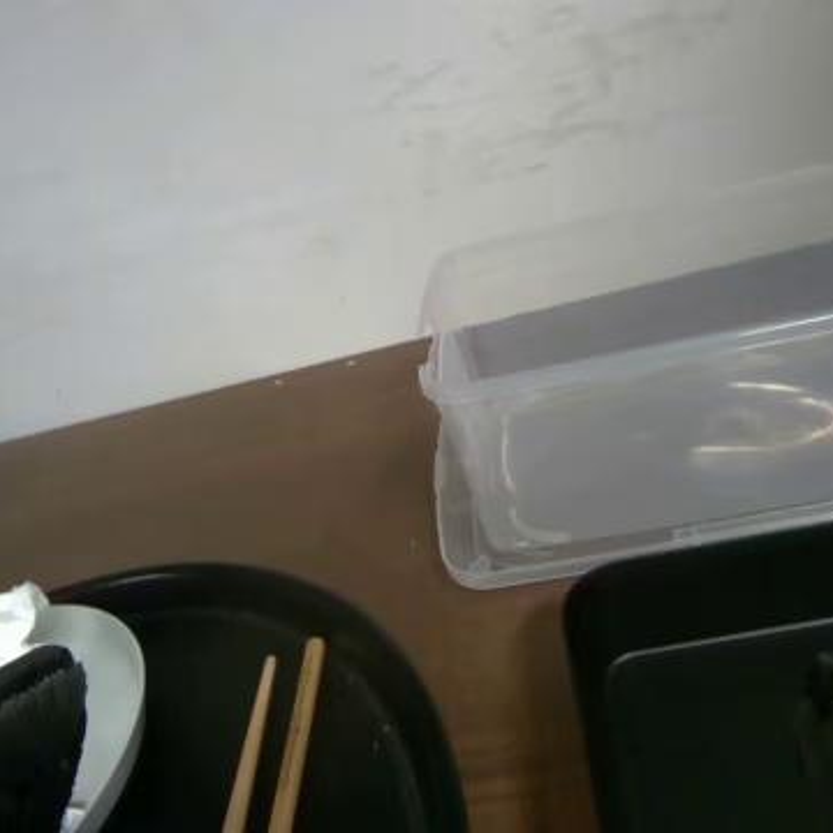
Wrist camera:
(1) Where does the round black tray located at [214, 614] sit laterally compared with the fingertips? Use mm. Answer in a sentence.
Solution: Centering the tool tip on the round black tray calls for a sideways translation of 113 millimetres left.
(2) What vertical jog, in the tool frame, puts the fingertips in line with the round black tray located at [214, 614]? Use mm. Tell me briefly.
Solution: Shift 178 millimetres down.
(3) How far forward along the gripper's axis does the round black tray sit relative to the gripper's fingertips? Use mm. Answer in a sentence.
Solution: In the pointing direction, the distance still to close between the jaws and the round black tray is 230 millimetres.
